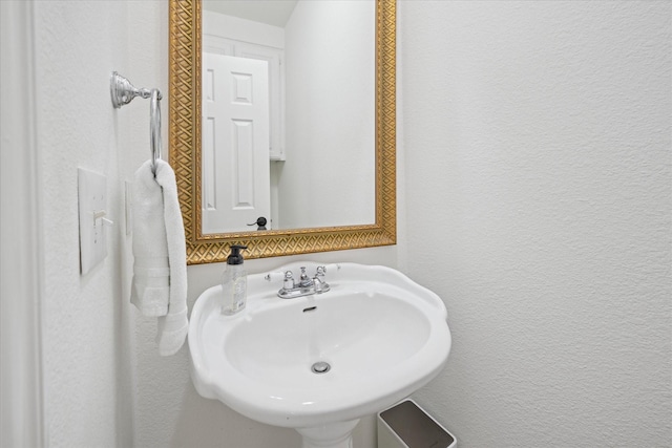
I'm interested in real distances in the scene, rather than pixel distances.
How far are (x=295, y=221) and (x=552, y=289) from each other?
2.40 feet

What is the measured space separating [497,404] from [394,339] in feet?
1.06

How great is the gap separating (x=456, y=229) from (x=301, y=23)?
860 millimetres

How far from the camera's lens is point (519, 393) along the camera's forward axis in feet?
2.59

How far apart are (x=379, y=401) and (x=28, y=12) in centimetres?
62

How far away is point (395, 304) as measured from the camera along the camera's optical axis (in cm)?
93

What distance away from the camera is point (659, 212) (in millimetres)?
554

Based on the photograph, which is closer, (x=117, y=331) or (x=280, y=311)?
(x=117, y=331)

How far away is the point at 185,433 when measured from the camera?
0.90 meters

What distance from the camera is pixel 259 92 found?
3.22 feet

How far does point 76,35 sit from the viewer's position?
35cm

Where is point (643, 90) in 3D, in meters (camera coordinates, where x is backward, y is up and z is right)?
(-0.57, 0.25, 0.57)

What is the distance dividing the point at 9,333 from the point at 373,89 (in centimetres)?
114

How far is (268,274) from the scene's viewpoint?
0.94 meters

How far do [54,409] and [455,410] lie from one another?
1040 mm

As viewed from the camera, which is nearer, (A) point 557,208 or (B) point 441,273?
(A) point 557,208

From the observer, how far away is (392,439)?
3.36 feet

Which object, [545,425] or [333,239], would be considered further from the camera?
[333,239]

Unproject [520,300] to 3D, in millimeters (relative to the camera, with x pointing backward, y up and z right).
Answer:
(-784, -195, 470)

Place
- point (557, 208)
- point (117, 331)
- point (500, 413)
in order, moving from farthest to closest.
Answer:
point (500, 413)
point (557, 208)
point (117, 331)

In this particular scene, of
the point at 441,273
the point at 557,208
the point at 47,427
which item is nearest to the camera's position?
the point at 47,427

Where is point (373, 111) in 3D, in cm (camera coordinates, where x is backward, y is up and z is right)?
(-114, 42, 14)

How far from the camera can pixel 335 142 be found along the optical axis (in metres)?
1.12
